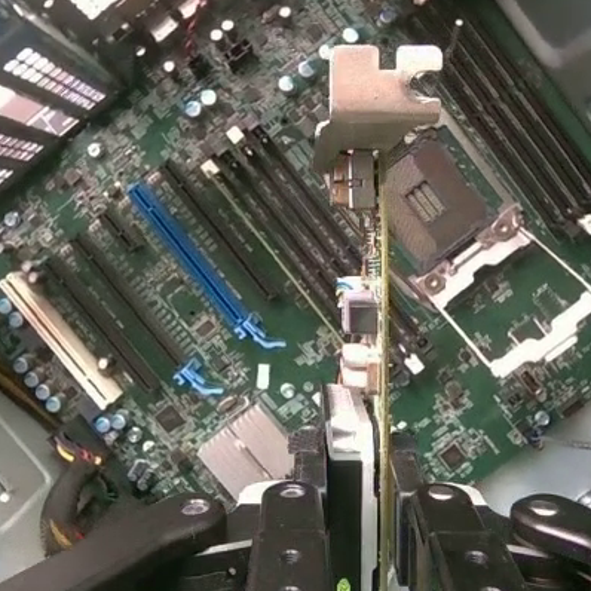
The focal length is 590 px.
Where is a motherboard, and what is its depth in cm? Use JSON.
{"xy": [162, 272], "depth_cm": 31.3}
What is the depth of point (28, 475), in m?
0.28
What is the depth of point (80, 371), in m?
0.30
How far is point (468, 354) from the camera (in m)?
0.32
